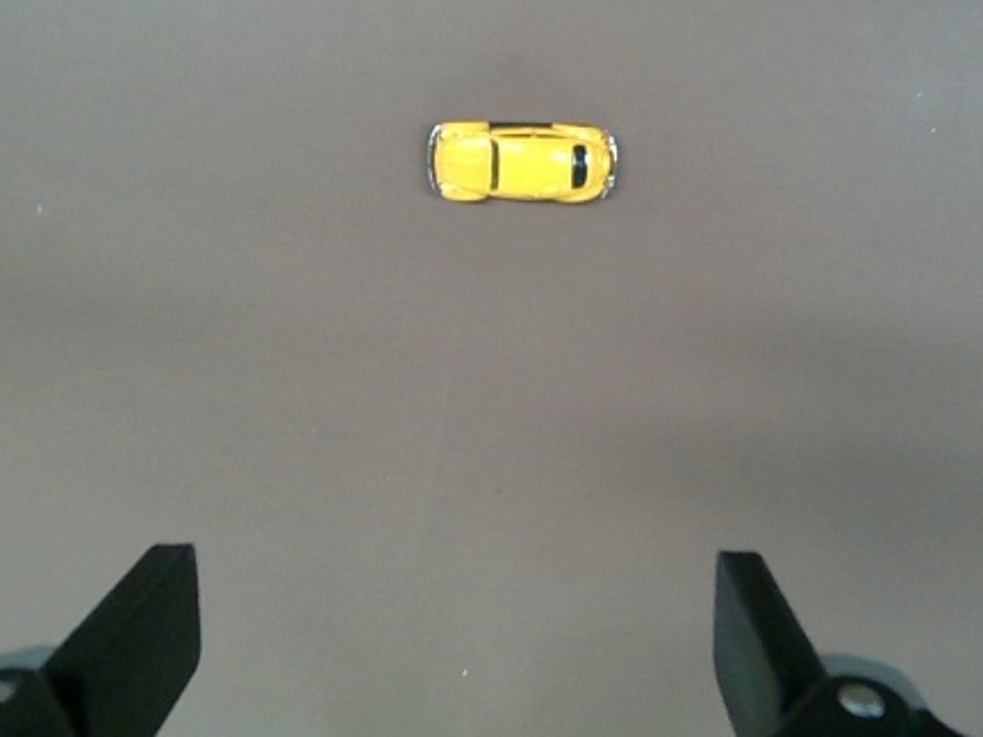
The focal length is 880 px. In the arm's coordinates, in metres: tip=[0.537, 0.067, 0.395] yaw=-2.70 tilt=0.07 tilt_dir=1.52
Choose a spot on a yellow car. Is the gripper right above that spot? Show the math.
Yellow car: pixel (478, 160)
Where the gripper would land: (519, 233)
Error right in the picture ≈ -0.022 m
Error up in the picture ≈ 0.048 m
Picture right, in the arm's axes = (cos(yaw), sin(yaw)) = (cos(-2.70), sin(-2.70)) = (-0.904, -0.427)
Picture up, in the arm's axes = (-sin(yaw), cos(yaw)) = (0.427, -0.904)
Move = error right * picture right + error up * picture up = -0.022 * (-0.904, -0.427) + 0.048 * (0.427, -0.904) = (0.040, -0.034) m
Target = tip + move = (0.537, 0.067) + (0.040, -0.034) = (0.577, 0.033) m
Length of the move = sqrt(0.040^2 + (-0.034)^2) = 0.052 m
Lined up (within 0.02 m)? 0.052 >= 0.02, so no
